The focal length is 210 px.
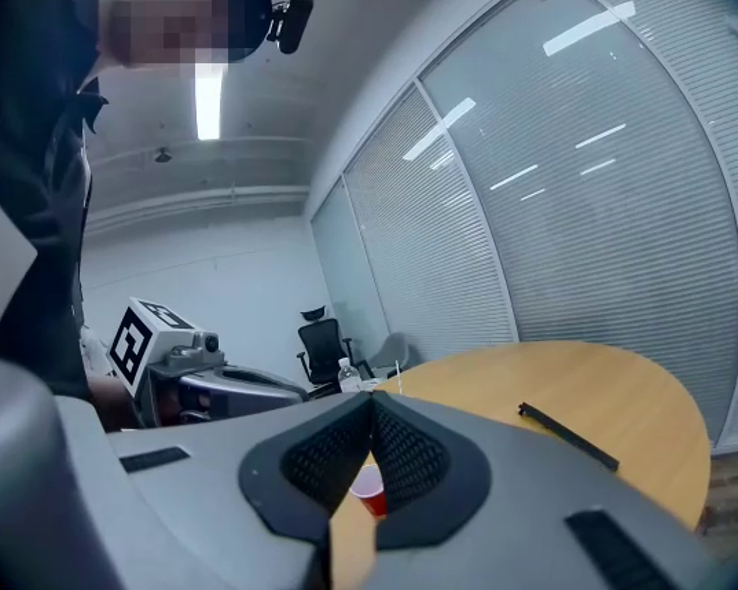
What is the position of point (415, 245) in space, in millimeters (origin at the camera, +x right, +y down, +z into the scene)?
(326, -347, 1400)

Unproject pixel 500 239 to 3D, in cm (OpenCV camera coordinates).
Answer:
(66.0, -27.4, 90.6)

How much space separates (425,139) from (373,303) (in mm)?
1450

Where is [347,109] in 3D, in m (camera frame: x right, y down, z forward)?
(-0.231, -1.804, 1.598)

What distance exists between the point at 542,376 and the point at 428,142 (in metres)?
1.35

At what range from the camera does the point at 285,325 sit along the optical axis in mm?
2723

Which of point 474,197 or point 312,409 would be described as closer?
point 312,409

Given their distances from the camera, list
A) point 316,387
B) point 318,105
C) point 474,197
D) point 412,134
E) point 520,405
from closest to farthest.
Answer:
point 520,405 < point 474,197 < point 412,134 < point 318,105 < point 316,387

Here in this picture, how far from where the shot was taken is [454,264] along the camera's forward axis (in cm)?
118.0

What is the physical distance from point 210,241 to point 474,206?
10.166ft

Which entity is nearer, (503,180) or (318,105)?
(503,180)

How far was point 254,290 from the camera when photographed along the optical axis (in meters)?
2.61

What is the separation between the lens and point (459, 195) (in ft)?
3.37

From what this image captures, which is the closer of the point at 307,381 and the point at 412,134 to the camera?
the point at 412,134

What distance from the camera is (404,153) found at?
49.35 inches

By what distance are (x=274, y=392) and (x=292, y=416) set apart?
3.80 inches

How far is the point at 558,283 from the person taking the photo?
2.358 ft

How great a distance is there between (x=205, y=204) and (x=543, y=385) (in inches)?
124.67

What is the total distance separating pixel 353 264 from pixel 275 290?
128.6 centimetres

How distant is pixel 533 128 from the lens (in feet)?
1.96

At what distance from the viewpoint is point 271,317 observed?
8.728 ft

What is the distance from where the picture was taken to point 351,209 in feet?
6.49

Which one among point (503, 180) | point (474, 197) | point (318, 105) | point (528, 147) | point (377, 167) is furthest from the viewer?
point (318, 105)
